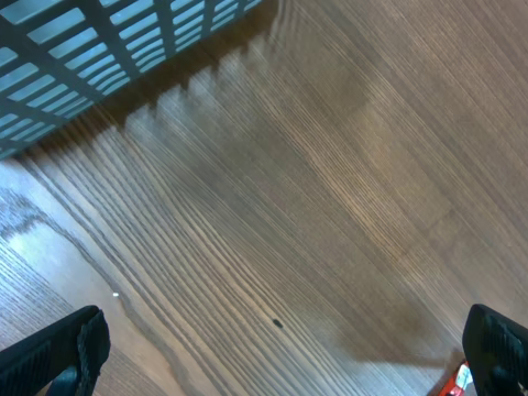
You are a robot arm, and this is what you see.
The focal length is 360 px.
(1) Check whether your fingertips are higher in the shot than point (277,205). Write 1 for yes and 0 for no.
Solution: 0.
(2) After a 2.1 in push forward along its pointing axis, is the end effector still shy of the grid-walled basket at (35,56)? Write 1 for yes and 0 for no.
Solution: 1
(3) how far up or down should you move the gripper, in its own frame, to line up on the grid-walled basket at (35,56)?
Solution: You'd move 2.3 in up.
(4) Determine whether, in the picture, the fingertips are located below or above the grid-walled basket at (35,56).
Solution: The fingertips appear below the grid-walled basket at (35,56) in the picture.
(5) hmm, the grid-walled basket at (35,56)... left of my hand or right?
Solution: Easy: left.
